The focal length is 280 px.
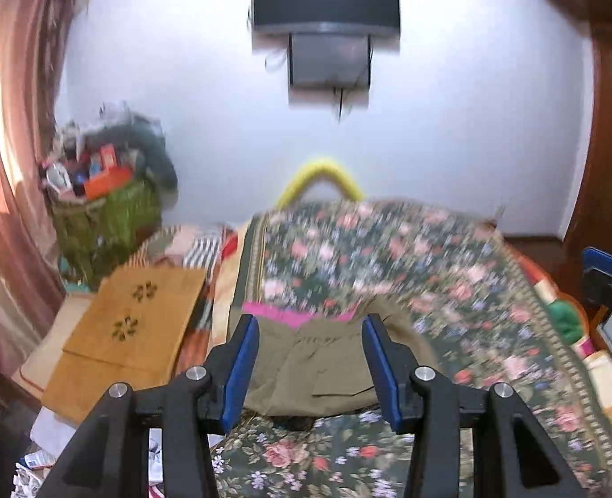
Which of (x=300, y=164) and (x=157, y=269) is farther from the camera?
(x=300, y=164)

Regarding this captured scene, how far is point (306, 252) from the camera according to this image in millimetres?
702

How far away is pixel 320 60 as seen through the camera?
110.1cm

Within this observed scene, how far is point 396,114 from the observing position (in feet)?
4.28

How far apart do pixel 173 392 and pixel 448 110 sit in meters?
1.70

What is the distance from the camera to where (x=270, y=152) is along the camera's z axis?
1429 millimetres

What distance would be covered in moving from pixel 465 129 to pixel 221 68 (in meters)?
1.42

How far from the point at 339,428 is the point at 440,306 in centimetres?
32.1

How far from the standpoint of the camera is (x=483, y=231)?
0.70 meters

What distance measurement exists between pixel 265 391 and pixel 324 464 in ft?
0.47

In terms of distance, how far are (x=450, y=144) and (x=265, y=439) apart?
165.8 cm

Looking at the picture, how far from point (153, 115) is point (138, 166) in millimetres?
333

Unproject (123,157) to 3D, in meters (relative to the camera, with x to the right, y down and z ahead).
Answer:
(-0.965, -0.482, 1.159)

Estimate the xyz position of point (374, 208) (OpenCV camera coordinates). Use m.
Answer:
(0.209, -0.125, 0.822)

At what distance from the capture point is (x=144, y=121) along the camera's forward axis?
1.21 m

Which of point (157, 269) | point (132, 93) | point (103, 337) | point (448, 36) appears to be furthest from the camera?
point (132, 93)

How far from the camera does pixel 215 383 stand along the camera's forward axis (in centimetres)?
7.6

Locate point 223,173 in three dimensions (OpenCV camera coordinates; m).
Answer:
(-0.473, -0.431, 1.488)

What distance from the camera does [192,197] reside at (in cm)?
155.4

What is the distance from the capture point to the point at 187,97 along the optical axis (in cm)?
124.2

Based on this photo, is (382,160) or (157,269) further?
(382,160)

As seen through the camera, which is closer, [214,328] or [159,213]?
[214,328]

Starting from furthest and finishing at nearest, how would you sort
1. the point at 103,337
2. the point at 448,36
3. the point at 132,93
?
the point at 132,93 → the point at 448,36 → the point at 103,337
